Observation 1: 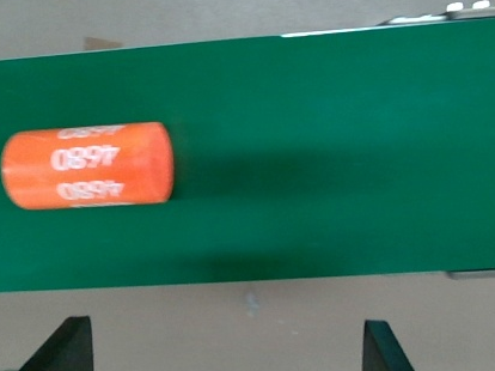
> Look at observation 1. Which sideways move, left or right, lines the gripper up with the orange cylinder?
Left
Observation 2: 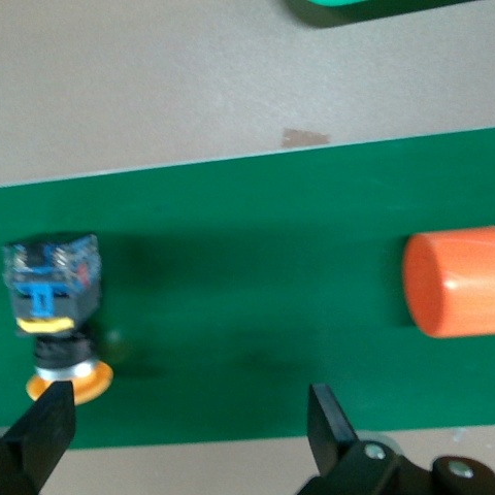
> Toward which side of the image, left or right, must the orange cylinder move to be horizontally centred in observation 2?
Left
